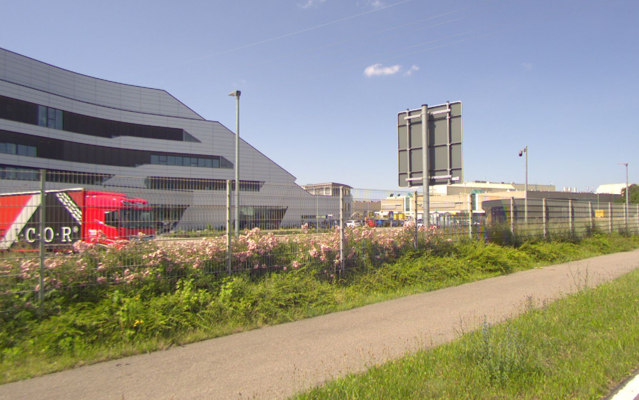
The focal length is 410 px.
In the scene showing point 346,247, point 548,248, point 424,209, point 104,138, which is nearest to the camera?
point 346,247

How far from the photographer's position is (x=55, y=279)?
5353 millimetres

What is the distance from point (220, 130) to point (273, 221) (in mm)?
69281

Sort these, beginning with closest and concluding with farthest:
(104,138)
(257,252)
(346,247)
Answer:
(257,252) < (346,247) < (104,138)

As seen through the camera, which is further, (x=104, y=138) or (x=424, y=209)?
(x=104, y=138)

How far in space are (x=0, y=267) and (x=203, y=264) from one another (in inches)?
100

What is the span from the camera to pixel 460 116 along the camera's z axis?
11674 millimetres

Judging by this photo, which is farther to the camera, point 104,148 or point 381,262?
point 104,148

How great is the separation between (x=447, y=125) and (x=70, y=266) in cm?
997

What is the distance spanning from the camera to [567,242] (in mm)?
14071

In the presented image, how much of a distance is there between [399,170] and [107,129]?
62242 millimetres

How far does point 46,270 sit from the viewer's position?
517 cm

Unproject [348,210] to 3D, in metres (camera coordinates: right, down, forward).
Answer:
(0.61, 0.22, 8.44)

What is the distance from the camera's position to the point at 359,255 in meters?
8.92

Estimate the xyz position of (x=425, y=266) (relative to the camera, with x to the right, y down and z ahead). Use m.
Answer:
(2.34, 1.40, 8.91)

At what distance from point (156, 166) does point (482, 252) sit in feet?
214

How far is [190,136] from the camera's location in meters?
70.6

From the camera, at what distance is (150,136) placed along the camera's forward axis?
6751cm

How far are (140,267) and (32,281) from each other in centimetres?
134

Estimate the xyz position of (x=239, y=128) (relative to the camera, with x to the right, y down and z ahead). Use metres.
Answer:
(-2.27, -1.94, 11.72)

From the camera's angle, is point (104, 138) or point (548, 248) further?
point (104, 138)

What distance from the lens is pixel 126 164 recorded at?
214 ft

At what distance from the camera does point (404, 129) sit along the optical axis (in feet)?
42.2
